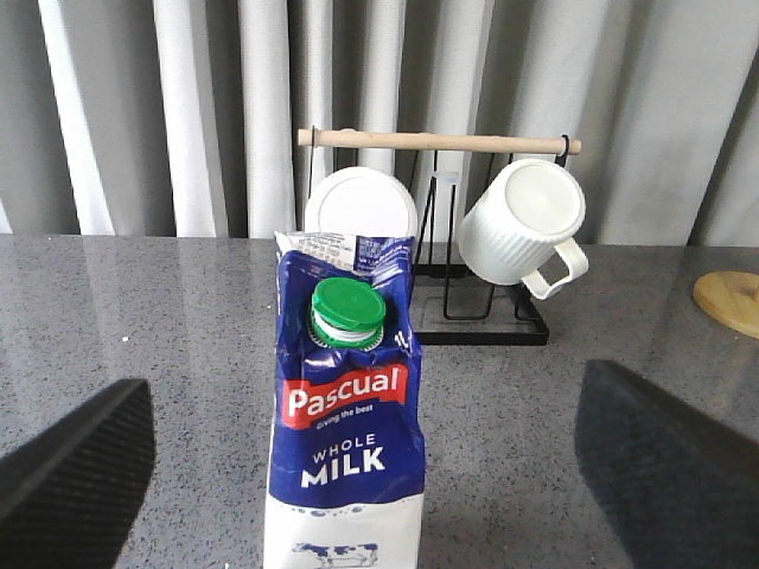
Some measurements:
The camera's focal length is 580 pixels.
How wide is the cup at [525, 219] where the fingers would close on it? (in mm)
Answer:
I'd say 99 millimetres.
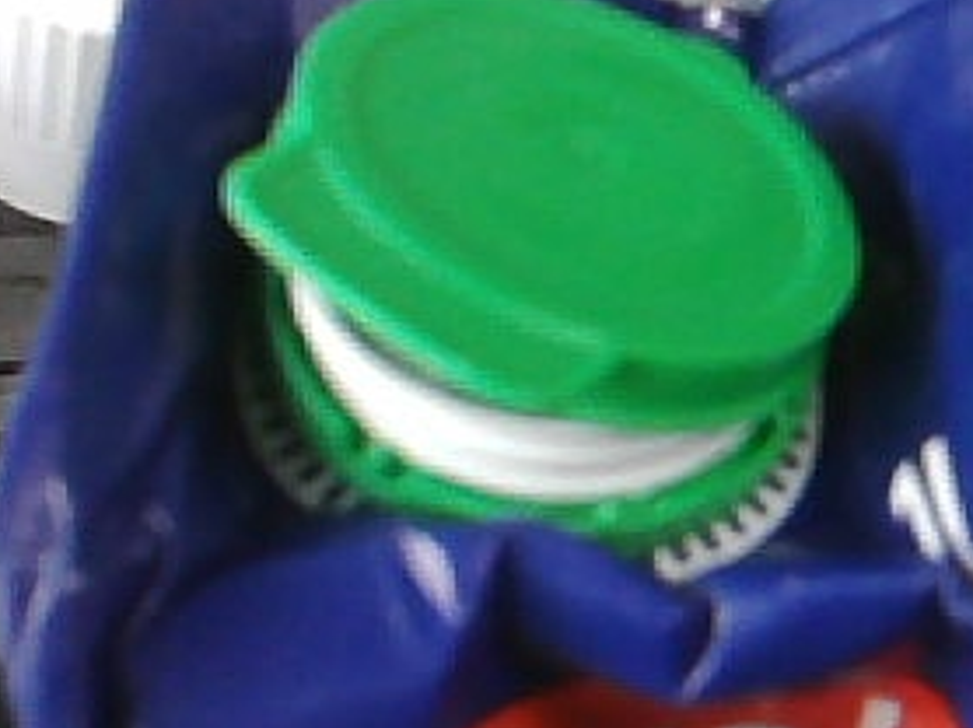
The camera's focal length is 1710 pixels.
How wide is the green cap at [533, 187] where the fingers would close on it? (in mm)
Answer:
I'd say 27 millimetres.
